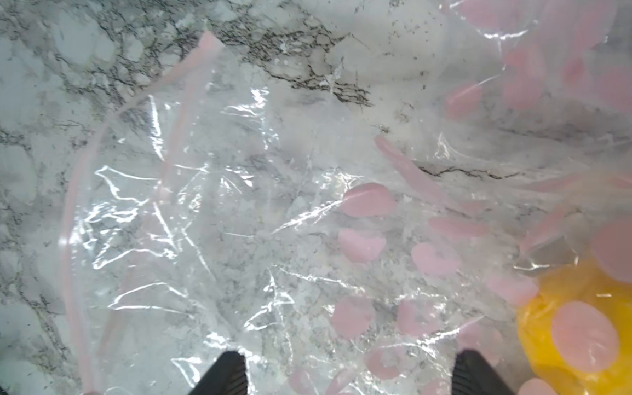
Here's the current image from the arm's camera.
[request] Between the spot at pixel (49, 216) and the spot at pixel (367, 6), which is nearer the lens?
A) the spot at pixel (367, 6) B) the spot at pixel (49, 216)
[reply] A)
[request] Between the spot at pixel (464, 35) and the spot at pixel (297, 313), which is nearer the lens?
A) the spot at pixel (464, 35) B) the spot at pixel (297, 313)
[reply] A)
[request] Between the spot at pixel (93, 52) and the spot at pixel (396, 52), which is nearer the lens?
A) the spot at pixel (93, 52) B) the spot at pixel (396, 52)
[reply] B)
